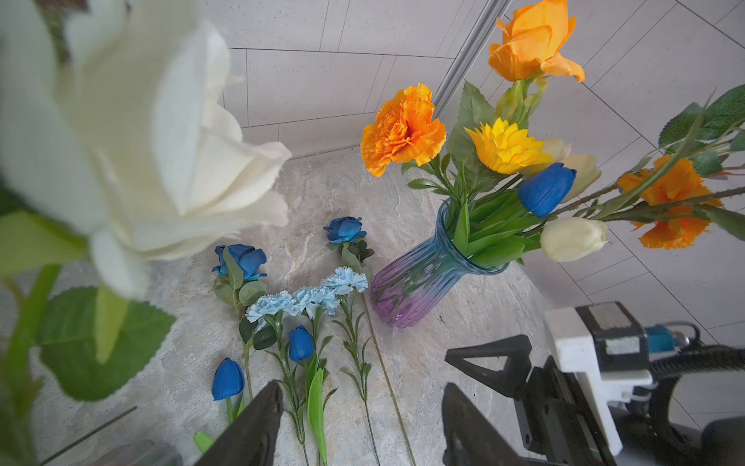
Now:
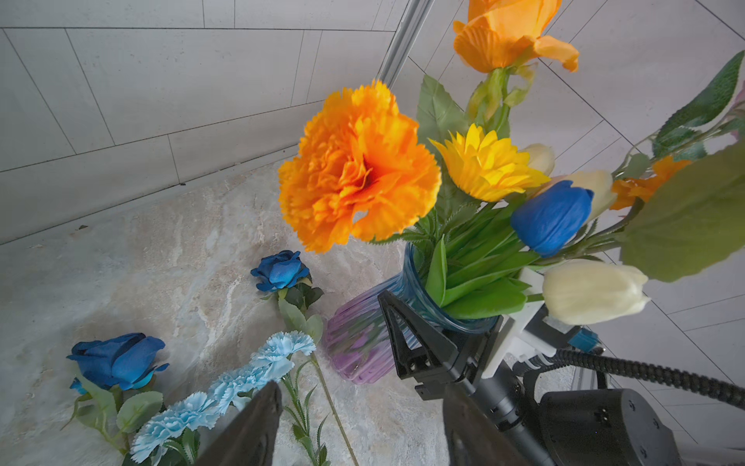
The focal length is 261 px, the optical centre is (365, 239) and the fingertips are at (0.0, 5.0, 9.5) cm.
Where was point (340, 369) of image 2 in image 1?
[382, 315]
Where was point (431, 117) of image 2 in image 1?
[469, 112]
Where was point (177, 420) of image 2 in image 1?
[276, 300]
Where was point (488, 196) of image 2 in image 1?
[502, 169]
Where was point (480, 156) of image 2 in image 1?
[496, 139]
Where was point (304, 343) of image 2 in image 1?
[360, 278]
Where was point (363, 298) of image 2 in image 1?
[403, 259]
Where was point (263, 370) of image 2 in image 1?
[330, 288]
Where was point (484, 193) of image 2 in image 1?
[498, 166]
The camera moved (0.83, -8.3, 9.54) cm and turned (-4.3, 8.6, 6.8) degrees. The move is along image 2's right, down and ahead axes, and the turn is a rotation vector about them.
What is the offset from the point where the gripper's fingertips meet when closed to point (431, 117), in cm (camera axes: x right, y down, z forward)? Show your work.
In image 1: (469, 112)
Lens distortion: small, but non-square pixels can throw off triangulation
Estimated depth ≈ 16.9 cm
Right of the camera ≈ 4.3 cm
Down from the camera ≈ -7.4 cm
From the fingertips = (right, down, depth) − fingertips = (4.3, -7.4, 16.9) − (0.0, 5.0, 9.5) = (4.3, -12.4, 7.4) cm
Would the fingertips close on that exact spot? no
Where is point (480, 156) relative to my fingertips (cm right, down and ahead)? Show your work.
In image 1: (496, 139)
Lens distortion: small, but non-square pixels can throw off triangulation
Estimated depth ≈ 14.9 cm
Right of the camera ≈ 6.6 cm
Down from the camera ≈ -4.5 cm
From the fingertips = (right, down, depth) − fingertips = (6.6, -4.5, 14.9) − (0.0, 5.0, 9.5) = (6.6, -9.5, 5.4) cm
Would the fingertips close on that exact spot? no
